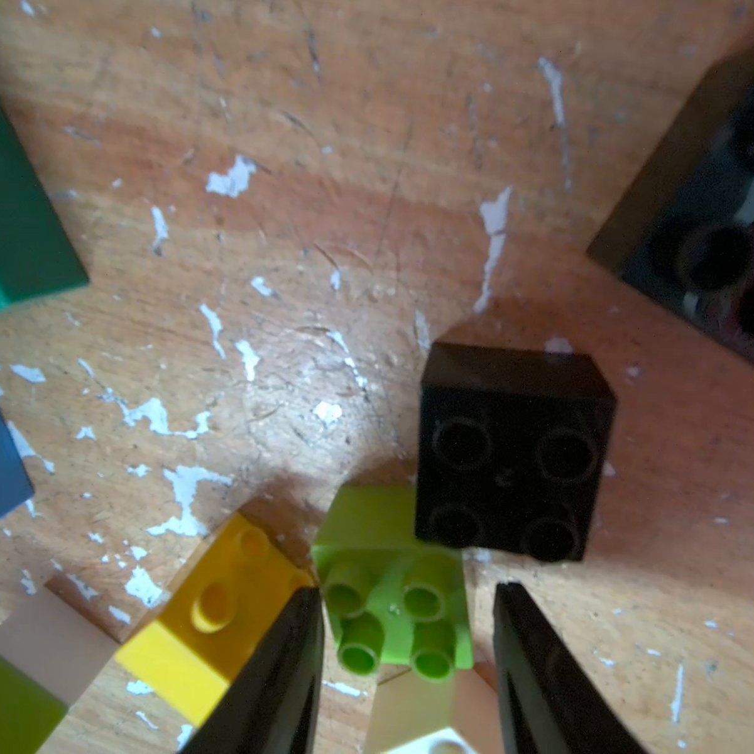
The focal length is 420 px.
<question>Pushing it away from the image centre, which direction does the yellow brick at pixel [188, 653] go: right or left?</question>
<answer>left</answer>
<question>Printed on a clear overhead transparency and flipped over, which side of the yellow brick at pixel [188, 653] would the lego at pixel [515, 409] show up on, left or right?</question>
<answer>left</answer>
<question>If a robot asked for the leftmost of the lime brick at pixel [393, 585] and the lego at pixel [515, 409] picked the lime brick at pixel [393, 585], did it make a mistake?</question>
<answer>no</answer>
